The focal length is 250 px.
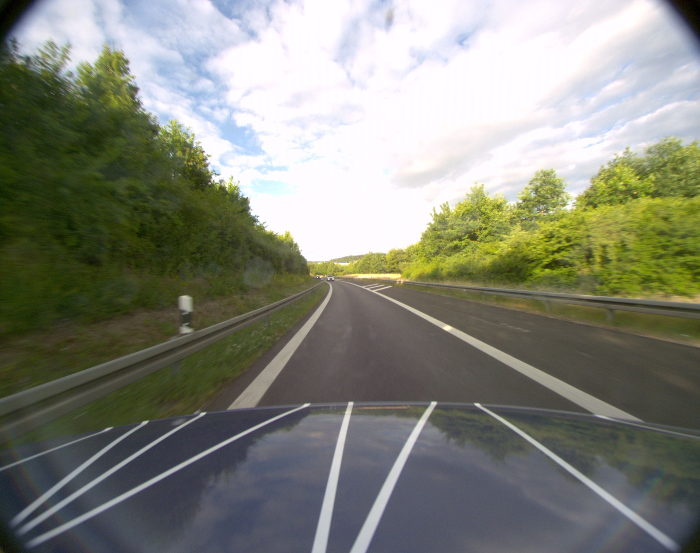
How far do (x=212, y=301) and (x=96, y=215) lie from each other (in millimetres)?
4513

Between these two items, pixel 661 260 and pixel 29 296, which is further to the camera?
pixel 661 260

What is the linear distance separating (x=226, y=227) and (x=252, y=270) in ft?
14.2

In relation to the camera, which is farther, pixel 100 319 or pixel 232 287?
pixel 232 287

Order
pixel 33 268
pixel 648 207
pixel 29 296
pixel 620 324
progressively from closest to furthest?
1. pixel 29 296
2. pixel 33 268
3. pixel 620 324
4. pixel 648 207

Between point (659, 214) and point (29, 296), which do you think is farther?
point (659, 214)

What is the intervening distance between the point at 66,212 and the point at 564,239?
60.5ft

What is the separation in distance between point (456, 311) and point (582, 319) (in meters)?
3.87

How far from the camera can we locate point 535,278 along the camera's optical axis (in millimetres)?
14057

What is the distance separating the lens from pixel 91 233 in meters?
6.58

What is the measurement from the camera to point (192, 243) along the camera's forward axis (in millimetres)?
11241

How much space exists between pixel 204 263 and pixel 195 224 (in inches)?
75.9

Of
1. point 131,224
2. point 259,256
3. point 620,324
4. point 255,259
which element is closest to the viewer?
point 620,324

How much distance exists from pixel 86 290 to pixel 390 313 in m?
9.09

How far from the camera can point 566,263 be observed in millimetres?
12360

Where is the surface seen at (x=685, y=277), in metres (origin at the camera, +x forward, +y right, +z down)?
(8.00, 10.86, -0.07)

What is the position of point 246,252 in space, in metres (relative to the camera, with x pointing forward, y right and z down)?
(17.92, -7.61, -1.93)

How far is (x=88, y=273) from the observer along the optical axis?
253 inches

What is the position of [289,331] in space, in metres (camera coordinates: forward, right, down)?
(7.66, -1.93, 1.61)

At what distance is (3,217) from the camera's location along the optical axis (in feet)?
15.7

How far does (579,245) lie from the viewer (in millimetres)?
11173

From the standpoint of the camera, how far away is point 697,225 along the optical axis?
8.31m

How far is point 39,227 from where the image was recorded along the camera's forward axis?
5446mm
